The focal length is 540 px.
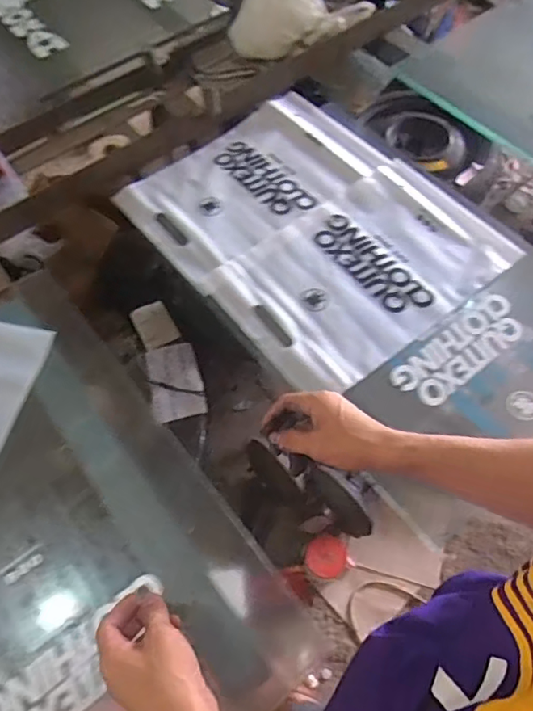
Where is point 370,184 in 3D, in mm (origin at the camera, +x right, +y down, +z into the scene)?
(156, -256, 803)

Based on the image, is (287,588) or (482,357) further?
(287,588)

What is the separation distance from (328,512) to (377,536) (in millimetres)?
135

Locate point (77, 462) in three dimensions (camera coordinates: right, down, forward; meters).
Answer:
(-0.217, 0.123, 0.615)

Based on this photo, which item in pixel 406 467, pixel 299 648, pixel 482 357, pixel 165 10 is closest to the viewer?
pixel 406 467

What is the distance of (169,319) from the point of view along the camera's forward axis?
1.493 m

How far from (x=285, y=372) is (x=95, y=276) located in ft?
3.497

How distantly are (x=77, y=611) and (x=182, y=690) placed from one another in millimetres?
193

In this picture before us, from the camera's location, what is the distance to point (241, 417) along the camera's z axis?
155.5 centimetres

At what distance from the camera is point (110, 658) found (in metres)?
0.432

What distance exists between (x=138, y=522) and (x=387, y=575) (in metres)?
0.948

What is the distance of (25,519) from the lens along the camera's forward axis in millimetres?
584

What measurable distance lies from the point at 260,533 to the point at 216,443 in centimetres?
28.5

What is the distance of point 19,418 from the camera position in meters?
0.621

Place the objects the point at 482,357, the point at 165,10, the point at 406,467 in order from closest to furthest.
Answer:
the point at 406,467 → the point at 482,357 → the point at 165,10

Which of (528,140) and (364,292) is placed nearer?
(364,292)

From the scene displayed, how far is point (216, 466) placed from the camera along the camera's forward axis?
1.425 meters

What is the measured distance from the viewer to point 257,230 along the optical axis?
766 millimetres

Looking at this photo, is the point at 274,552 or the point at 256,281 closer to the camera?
the point at 256,281

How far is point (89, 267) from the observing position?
5.104 ft

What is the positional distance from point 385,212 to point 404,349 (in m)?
0.224

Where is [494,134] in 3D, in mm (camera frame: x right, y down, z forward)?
(364, -352, 854)

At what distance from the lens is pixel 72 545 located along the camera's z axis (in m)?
0.572
